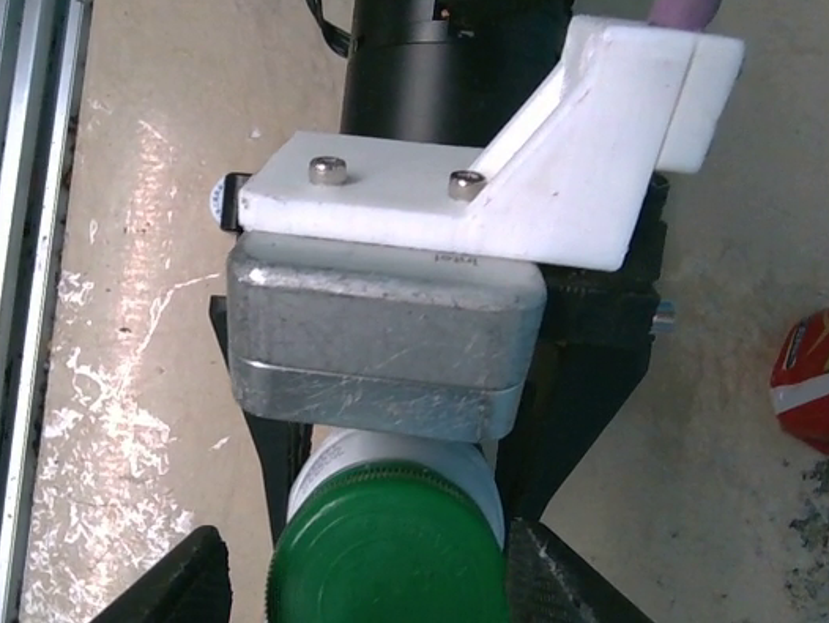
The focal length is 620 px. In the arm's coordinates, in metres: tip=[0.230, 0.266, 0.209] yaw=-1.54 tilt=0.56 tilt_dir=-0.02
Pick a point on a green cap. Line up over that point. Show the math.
Green cap: at (386, 615)
Where the gripper would land: (367, 555)
Gap right in the image ≈ 0.003 m
Gap up in the image ≈ -0.008 m
Image right, in the arm's axes = (cos(yaw), sin(yaw)) = (cos(-1.54), sin(-1.54)) = (0.031, -1.000)
Image up, in the arm's axes = (-sin(yaw), cos(yaw)) = (1.000, 0.031)
Move = gap right × image right + gap up × image up = 0.003 × (0.031, -1.000) + (-0.008) × (1.000, 0.031) = (-0.008, -0.003) m
New position = tip + move = (0.230, 0.266) + (-0.008, -0.003) = (0.222, 0.263) m
Distance to move = √((-0.008)² + (-0.003)²) = 0.009 m
Lined up already (within 0.02 m)? 0.009 < 0.02, so yes
